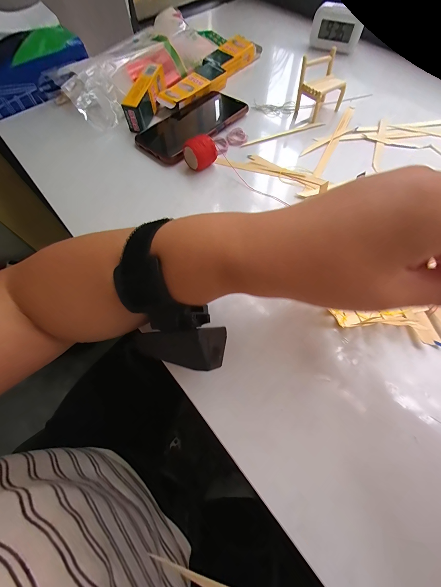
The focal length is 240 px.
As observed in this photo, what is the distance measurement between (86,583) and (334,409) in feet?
0.79

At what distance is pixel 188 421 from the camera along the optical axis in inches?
17.98

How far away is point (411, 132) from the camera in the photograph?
0.34m

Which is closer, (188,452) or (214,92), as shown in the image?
(214,92)

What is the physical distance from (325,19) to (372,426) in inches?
24.68

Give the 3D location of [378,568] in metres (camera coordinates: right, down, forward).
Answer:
(0.101, 0.176, 0.155)

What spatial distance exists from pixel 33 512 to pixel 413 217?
33.4cm

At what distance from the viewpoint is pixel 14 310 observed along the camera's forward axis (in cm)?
18.9

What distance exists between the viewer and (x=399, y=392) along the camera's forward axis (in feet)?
0.66

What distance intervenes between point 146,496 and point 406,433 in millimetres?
384

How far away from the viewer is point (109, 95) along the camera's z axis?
35.2 cm

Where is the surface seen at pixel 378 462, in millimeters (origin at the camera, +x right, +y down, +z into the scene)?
(117, 126, 180)

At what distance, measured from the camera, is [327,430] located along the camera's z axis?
0.19 m

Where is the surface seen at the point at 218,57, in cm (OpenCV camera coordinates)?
(-0.4, -40.2, 41.9)

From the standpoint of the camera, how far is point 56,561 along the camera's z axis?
0.19 m

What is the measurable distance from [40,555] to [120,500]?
0.16 metres

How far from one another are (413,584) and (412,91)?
1.998 ft

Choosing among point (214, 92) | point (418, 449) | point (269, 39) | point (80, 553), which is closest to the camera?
point (418, 449)

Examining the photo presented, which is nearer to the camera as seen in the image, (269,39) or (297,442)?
(297,442)

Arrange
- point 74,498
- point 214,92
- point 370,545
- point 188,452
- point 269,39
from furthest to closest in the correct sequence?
point 269,39 → point 188,452 → point 214,92 → point 74,498 → point 370,545

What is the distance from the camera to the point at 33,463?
26.1cm

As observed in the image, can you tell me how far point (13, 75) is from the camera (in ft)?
1.14

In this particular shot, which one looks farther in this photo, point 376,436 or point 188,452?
point 188,452
